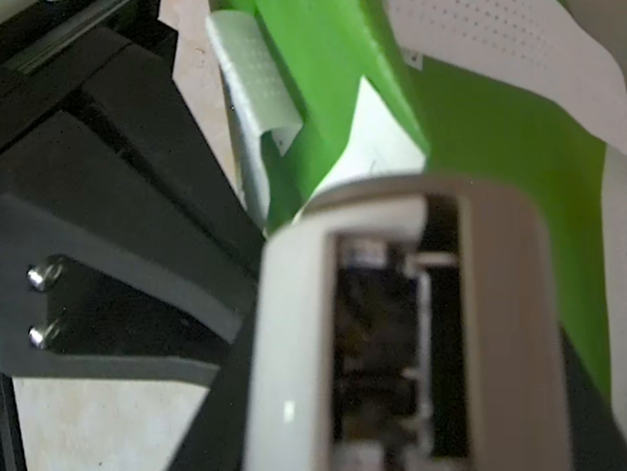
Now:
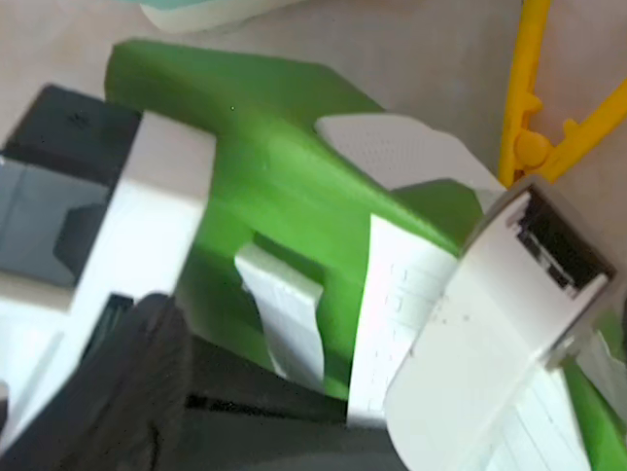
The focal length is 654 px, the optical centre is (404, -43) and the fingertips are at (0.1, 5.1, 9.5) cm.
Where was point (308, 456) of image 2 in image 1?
[190, 285]
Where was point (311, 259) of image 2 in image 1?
[295, 82]
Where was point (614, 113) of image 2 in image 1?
out of view
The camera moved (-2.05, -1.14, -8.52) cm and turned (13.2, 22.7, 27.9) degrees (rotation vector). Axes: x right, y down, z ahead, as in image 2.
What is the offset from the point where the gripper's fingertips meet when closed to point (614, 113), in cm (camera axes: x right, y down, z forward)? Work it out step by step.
In image 1: out of view, so can't triangulate
Depth: about 33.4 cm
Right of the camera: about 10.8 cm
Down from the camera: about 7.4 cm
From the fingertips = (right, down, depth) - fingertips = (10.8, 7.4, 33.4) - (0.1, 5.1, 9.5) = (10.7, 2.3, 23.9) cm
Between the fingers? no
